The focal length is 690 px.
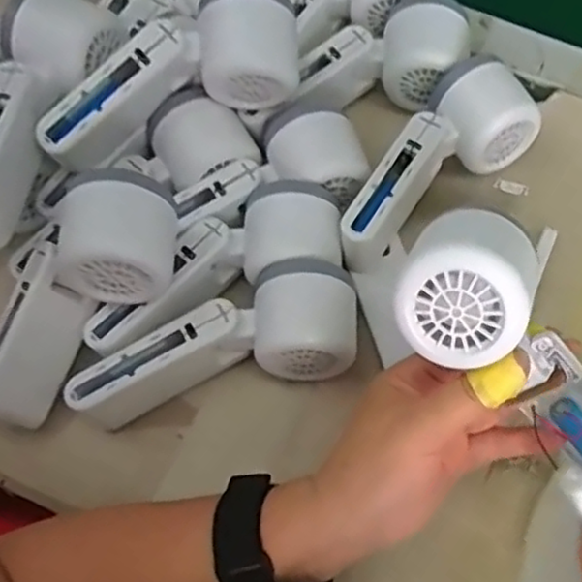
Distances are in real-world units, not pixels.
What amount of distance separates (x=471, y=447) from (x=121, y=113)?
27.6 cm

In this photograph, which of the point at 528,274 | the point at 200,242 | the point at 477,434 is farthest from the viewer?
the point at 200,242

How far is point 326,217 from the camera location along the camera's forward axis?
419 millimetres

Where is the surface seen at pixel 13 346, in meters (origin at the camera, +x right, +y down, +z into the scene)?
(-0.148, 0.032, 0.396)

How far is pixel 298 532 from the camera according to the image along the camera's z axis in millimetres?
306

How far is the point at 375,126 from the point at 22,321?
0.264 m

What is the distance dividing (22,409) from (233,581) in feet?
0.551

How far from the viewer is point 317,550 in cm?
31.0

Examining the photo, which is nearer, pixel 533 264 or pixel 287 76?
pixel 533 264

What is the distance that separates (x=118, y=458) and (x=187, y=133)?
0.654 ft

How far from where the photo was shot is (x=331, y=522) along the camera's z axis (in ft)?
0.999

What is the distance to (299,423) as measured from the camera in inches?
16.41

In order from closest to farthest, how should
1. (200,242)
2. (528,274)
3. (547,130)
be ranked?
(528,274), (200,242), (547,130)

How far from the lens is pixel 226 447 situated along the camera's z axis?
1.371ft

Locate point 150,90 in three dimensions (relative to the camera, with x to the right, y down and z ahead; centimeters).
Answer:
(-8.0, -11.5, 43.6)

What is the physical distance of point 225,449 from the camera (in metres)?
0.418

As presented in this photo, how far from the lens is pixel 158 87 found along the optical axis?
43.9 cm

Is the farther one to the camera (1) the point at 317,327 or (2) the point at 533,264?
(1) the point at 317,327

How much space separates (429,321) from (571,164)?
24.0 cm

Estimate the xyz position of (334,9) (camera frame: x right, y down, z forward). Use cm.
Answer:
(3.2, -19.0, 49.5)

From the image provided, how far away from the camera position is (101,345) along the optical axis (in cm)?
40.8

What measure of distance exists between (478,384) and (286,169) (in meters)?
0.201

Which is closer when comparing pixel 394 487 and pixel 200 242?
pixel 394 487
